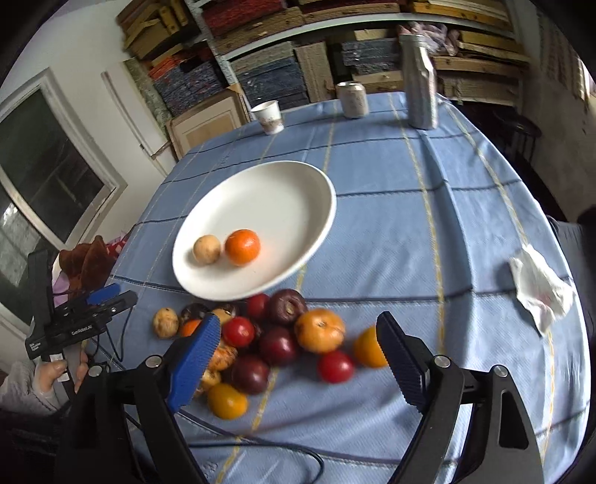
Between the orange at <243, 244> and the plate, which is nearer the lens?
the orange
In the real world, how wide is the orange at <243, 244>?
roughly 44 mm
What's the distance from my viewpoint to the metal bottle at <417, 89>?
roughly 323 mm
